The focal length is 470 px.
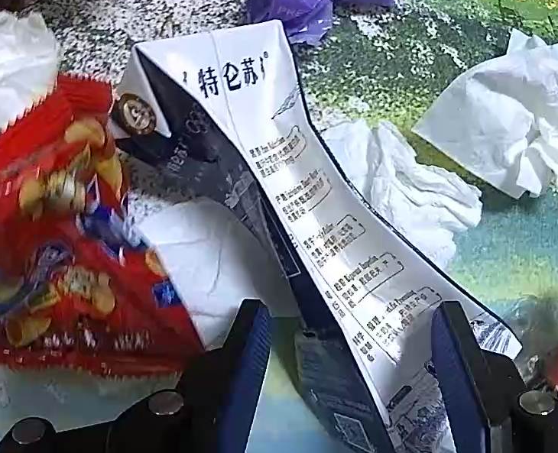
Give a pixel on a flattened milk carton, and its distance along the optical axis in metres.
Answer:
(309, 223), 0.114 metres

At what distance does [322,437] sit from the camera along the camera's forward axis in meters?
0.14

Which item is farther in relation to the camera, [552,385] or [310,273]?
[552,385]

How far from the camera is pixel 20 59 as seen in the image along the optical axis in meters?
0.12

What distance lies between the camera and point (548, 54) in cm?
12.8

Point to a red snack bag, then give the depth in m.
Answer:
(50, 254), 0.099 m

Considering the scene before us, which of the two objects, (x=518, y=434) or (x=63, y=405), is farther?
(x=63, y=405)

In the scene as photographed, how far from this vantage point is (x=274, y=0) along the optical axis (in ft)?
0.49

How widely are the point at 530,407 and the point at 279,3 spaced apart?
141 mm

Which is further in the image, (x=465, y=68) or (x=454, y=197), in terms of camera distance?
(x=465, y=68)

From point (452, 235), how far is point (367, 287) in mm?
60

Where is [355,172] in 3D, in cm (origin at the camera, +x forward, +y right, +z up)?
(14.5, 2.4, 1.7)

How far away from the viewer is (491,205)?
0.552 ft

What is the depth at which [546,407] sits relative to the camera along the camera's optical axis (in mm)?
69

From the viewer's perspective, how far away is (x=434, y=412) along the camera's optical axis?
4.24 inches

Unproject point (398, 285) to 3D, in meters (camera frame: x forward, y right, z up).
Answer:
(0.114, 0.029, -0.015)

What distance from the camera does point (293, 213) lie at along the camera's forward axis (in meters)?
0.11

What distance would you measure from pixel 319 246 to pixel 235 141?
0.105 ft

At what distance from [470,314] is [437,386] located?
2.2 centimetres
